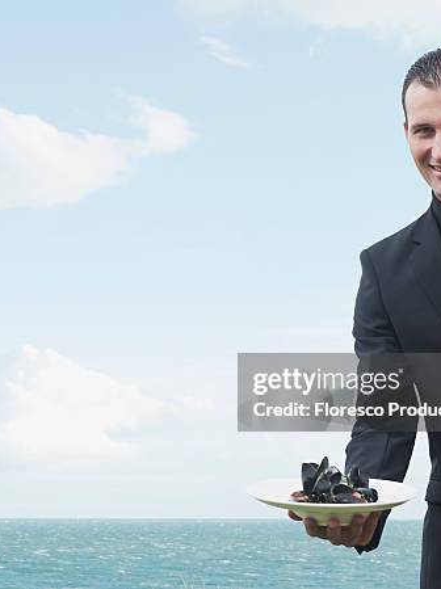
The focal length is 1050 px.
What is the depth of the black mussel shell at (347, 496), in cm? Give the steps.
Opposite edges: (331, 496), (366, 496)
Real size ≈ 11.2 cm
Size in the image = 366 - 331 = 35 px
Distance = focal length * real size / size in the image = 1050 * 11.2 / 35 = 336.0 cm
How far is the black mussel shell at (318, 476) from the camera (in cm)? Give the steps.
Opposite edges: (326, 456), (317, 496)
Real size ≈ 13.6 cm
Size in the image = sqrt((326 - 317)^2 + (496 - 456)^2) = 41 px
Distance = focal length * real size / size in the image = 1050 * 13.6 / 41 = 348.3 cm
